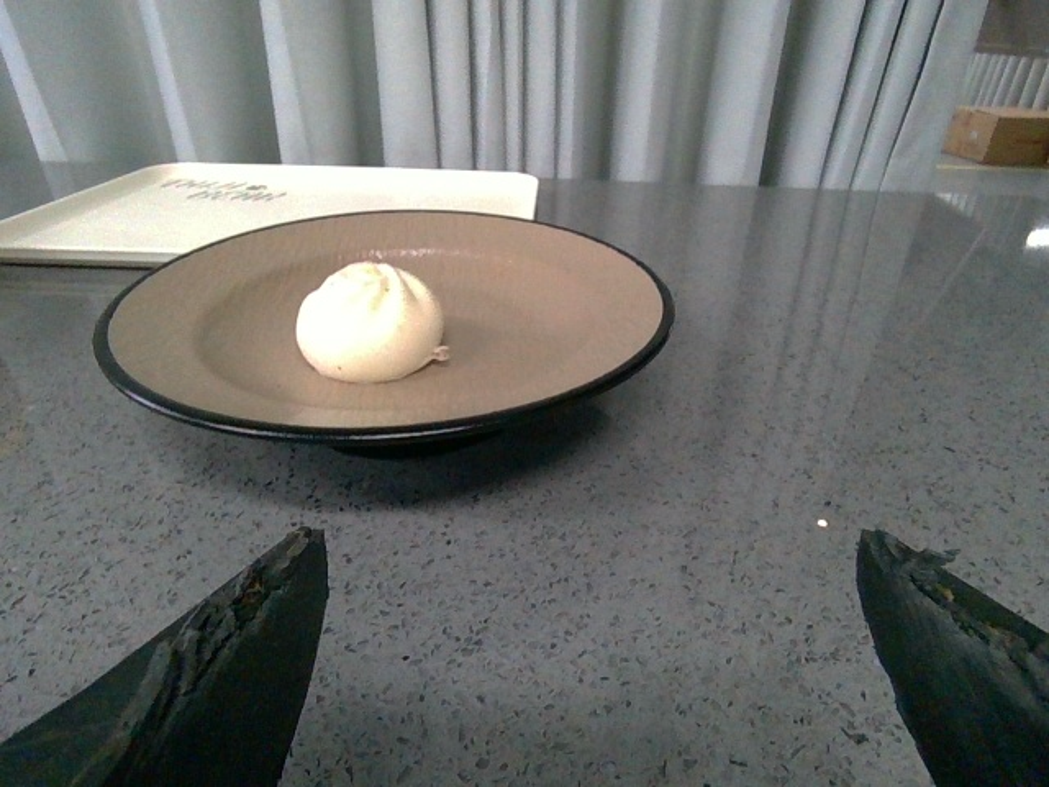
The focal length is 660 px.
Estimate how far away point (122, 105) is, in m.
0.715
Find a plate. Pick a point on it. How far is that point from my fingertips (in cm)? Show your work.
Where the fingertips would meet: pixel (576, 548), depth ≈ 10.0 cm
Plate: pixel (554, 315), depth ≈ 29.8 cm
Forward = object depth − fingertip depth = 29.8 − 10.0 = 19.8 cm
Right of the fingertips ≈ 0.6 cm
Down from the fingertips ≈ -6.2 cm
Distance = √(forward² + right² + down²) = √(19.8² + 0.6² + (-6.2)²) = 20.8 cm
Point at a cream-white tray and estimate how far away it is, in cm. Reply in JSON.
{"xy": [154, 213], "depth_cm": 54.6}
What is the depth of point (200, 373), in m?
0.217
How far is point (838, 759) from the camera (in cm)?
14.9
